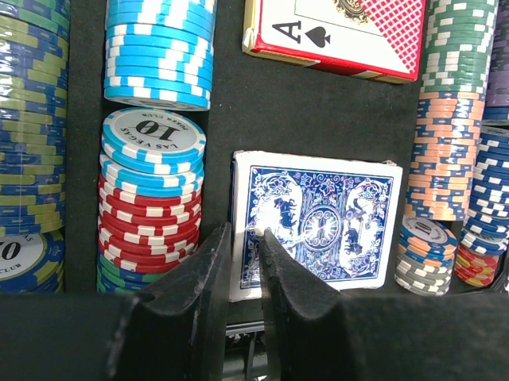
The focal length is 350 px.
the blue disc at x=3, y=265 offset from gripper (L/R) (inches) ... left: 3.3
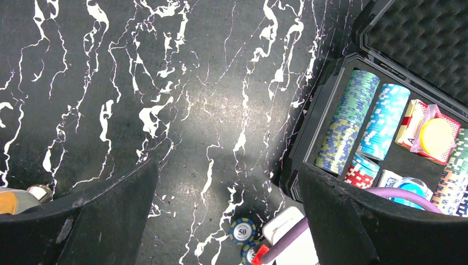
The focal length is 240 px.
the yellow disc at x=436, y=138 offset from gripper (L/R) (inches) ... right: 11.0
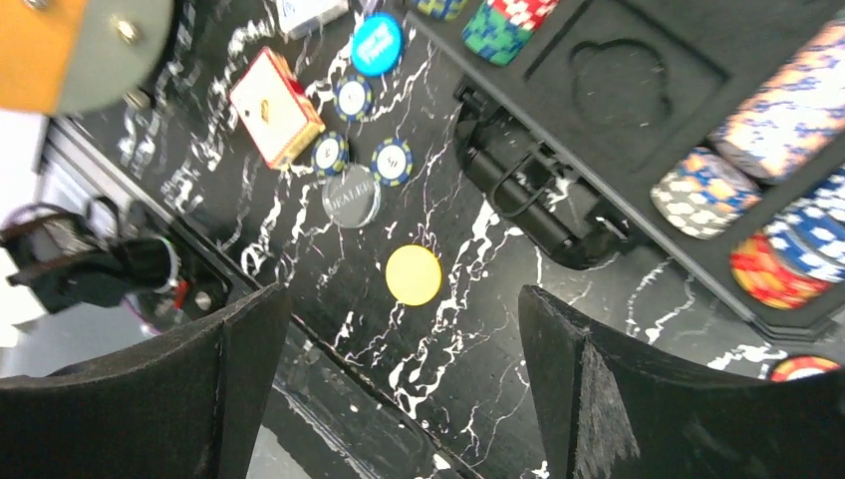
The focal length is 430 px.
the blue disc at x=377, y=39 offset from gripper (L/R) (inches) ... left: 1.1
